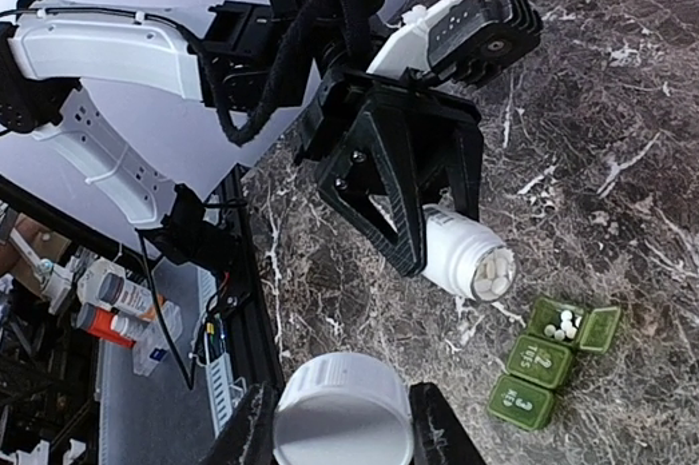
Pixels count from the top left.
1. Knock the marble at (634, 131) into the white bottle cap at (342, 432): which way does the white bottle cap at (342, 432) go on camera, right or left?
left
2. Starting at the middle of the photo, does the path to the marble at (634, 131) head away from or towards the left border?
away from
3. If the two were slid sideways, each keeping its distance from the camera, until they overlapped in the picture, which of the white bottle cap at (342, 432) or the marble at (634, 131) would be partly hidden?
the marble
